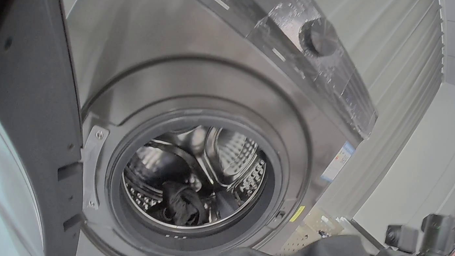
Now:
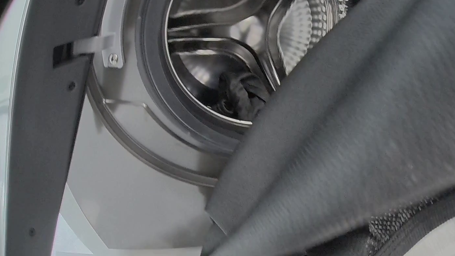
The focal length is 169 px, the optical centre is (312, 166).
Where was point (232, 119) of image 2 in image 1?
[169, 225]
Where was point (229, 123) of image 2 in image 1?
[168, 230]
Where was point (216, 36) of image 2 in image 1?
[166, 138]
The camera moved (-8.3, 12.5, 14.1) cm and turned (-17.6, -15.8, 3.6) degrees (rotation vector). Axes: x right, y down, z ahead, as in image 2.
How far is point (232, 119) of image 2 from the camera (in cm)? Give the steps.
Same point in image 1: (169, 225)
Lens distortion: too large to triangulate
Estimated depth ≈ 27.0 cm
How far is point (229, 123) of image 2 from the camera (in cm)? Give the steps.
Same point in image 1: (168, 230)
Lens distortion: too large to triangulate
Estimated depth ≈ 26.0 cm
